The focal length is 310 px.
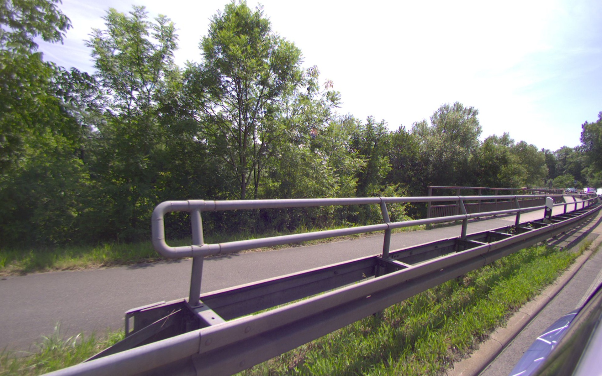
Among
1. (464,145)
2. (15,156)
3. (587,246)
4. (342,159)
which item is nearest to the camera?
(15,156)

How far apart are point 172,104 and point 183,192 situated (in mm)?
2011

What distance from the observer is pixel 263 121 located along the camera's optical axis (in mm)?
9027

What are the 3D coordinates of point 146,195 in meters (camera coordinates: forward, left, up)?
(6.57, 3.18, -0.23)

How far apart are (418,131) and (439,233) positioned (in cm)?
4168

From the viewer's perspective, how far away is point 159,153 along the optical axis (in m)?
6.51

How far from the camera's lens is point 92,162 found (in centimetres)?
591

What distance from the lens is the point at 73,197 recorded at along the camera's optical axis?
6509 mm

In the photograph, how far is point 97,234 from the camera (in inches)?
243

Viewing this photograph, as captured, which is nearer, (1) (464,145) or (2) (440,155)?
(2) (440,155)

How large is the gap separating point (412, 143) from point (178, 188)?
39.6 meters

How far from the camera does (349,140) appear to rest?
11641 millimetres

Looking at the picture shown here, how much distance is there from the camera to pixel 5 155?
6.07 meters

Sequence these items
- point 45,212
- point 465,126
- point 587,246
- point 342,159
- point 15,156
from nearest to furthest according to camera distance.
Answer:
point 45,212, point 15,156, point 587,246, point 342,159, point 465,126

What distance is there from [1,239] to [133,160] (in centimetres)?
286

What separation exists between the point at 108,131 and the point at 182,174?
1924 millimetres

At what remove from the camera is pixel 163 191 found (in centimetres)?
716

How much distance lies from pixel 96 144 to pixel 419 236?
7.20 meters

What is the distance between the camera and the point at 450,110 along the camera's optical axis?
41.1m

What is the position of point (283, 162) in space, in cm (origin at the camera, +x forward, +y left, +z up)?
(942, 39, 64)

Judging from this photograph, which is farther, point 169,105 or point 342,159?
point 342,159

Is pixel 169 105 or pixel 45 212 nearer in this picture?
pixel 45 212

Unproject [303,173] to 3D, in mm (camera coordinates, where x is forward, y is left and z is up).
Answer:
(10010, -222, 335)
